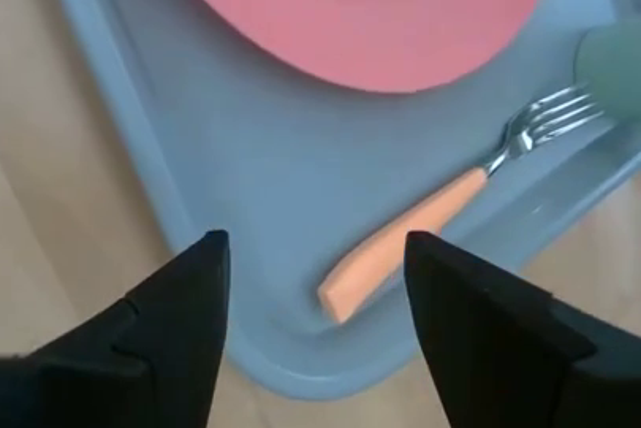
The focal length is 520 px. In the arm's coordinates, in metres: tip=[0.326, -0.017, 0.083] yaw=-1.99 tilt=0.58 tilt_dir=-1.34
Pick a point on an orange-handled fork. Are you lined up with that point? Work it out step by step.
Orange-handled fork: at (565, 110)
Where the gripper would land: (192, 231)
Error right in the image ≈ 0.229 m
Error up in the image ≈ 0.056 m
Image right, in the arm's axes = (cos(yaw), sin(yaw)) = (cos(-1.99), sin(-1.99)) = (-0.407, -0.913)
Image up, in the arm's axes = (-sin(yaw), cos(yaw)) = (0.913, -0.407)
Move = error right × image right + error up × image up = 0.229 × (-0.407, -0.913) + 0.056 × (0.913, -0.407) = (-0.042, -0.232) m
New position = tip + move = (0.326, -0.017) + (-0.042, -0.232) = (0.284, -0.249) m
Distance to move = √((-0.042)² + (-0.232)²) = 0.236 m
Lined up (within 0.02 m)? 0.236 ≥ 0.02, so no
